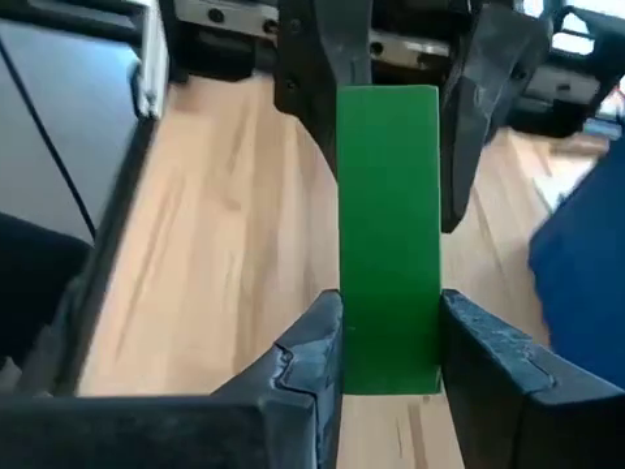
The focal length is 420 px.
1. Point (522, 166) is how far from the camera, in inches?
roughly 21.2 inches
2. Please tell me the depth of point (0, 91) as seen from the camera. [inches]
roughly 56.1 inches
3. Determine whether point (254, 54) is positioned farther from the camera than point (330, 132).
yes
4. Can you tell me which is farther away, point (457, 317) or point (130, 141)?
point (130, 141)
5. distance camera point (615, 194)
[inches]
roughly 12.2 inches
